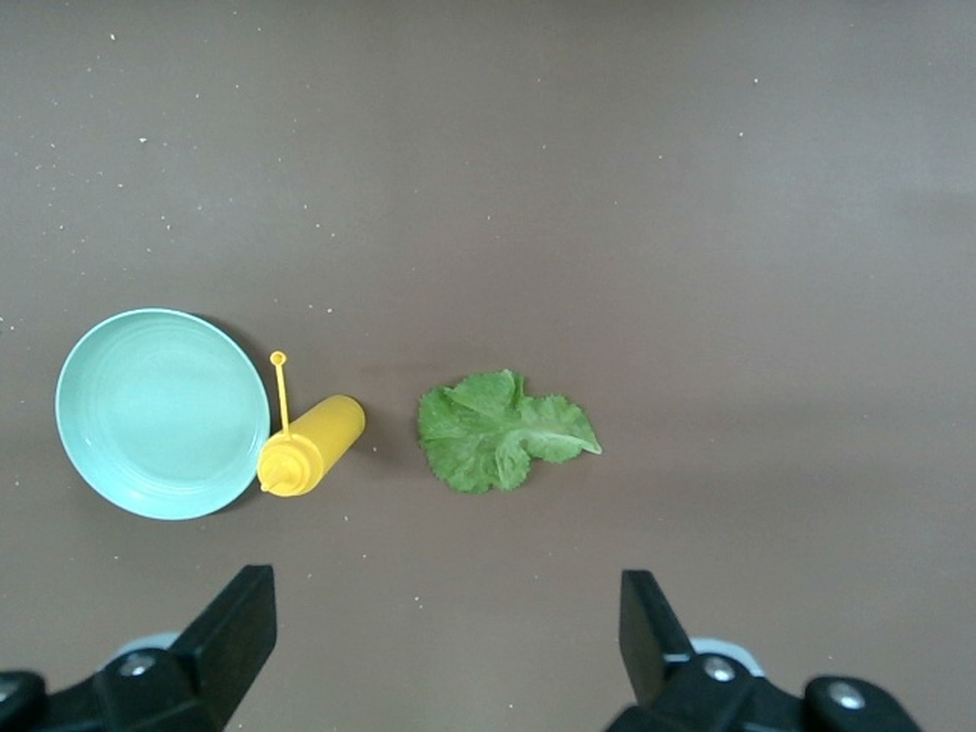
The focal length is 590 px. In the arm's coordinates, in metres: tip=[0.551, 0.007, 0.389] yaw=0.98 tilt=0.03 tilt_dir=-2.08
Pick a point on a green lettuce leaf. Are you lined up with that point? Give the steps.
Green lettuce leaf: pixel (482, 430)
Going straight down, the gripper lands at: (487, 386)
Gap right in the image ≈ -0.006 m
Gap up in the image ≈ -0.044 m
Image right, in the arm's axes = (cos(yaw), sin(yaw)) = (cos(0.98), sin(0.98)) = (0.557, 0.830)
Image up, in the arm's axes = (-sin(yaw), cos(yaw)) = (-0.830, 0.557)
Move = gap right · image right + gap up · image up = -0.006 · (0.557, 0.830) + (-0.044) · (-0.830, 0.557) = (0.033, -0.029) m
Target = tip + move = (0.551, 0.007) + (0.033, -0.029) = (0.584, -0.022) m
Length of the move = √(0.033² + (-0.029)²) = 0.044 m
Lined up (within 0.02 m)? 0.044 ≥ 0.02, so no
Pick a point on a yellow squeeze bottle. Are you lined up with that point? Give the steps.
Yellow squeeze bottle: pixel (310, 446)
Going straight down, the gripper lands at: (487, 386)
Gap right in the image ≈ -0.124 m
Gap up in the image ≈ -0.024 m
Image right, in the arm's axes = (cos(yaw), sin(yaw)) = (cos(0.98), sin(0.98)) = (0.557, 0.830)
Image up, in the arm's axes = (-sin(yaw), cos(yaw)) = (-0.830, 0.557)
Move = gap right · image right + gap up · image up = -0.124 · (0.557, 0.830) + (-0.024) · (-0.830, 0.557) = (-0.049, -0.116) m
Target = tip + move = (0.551, 0.007) + (-0.049, -0.116) = (0.502, -0.109) m
Length of the move = √((-0.049)² + (-0.116)²) = 0.126 m
Lined up (within 0.02 m)? 0.126 ≥ 0.02, so no
